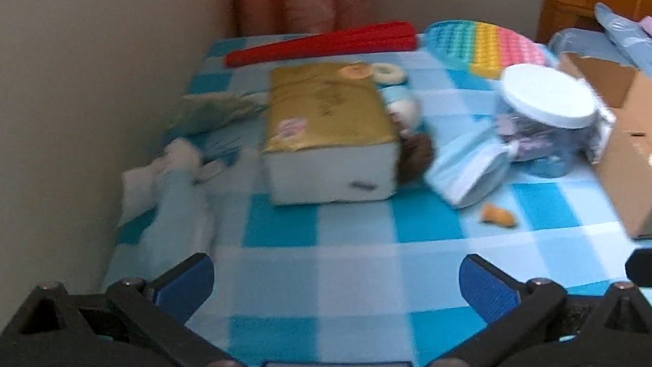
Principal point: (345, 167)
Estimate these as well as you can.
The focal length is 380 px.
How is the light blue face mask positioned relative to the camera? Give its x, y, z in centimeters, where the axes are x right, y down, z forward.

(10.8, -0.1, 29.7)

